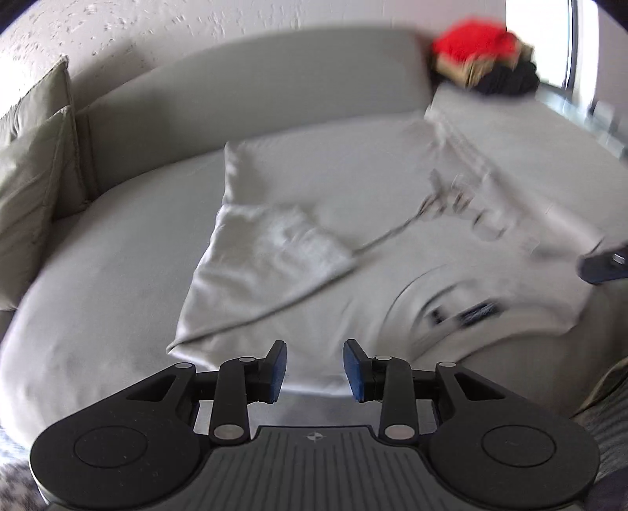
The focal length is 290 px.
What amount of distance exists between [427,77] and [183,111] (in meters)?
0.563

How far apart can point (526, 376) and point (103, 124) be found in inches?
35.58

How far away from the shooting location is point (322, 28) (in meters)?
0.471

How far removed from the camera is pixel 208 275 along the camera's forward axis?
9.85 inches

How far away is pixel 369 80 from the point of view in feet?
1.716

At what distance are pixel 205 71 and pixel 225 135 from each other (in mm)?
170

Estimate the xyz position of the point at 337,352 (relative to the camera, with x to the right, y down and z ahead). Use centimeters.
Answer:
(1.3, 4.7, 17.7)

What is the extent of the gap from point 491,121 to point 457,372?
0.508 metres

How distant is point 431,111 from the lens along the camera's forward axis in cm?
53.0

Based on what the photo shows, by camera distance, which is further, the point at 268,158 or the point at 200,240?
the point at 268,158

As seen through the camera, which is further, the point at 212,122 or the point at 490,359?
the point at 212,122

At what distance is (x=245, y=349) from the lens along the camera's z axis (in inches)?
7.25

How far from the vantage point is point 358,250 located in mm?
251

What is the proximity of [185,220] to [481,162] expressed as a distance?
0.436m

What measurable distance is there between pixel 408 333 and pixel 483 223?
16.3cm

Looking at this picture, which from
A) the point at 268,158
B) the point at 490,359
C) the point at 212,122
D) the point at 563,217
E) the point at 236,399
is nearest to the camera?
the point at 236,399

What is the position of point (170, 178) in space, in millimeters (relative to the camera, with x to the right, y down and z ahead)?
(-277, -185, 482)

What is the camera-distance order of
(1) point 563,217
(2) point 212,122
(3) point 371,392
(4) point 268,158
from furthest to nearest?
(2) point 212,122 > (4) point 268,158 > (1) point 563,217 > (3) point 371,392

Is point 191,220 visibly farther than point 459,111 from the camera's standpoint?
No

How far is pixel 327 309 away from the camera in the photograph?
20.4 centimetres

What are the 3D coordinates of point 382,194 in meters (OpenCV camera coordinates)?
(0.076, -0.094, 0.324)

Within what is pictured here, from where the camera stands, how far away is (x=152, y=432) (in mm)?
54

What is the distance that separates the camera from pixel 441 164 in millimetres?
373
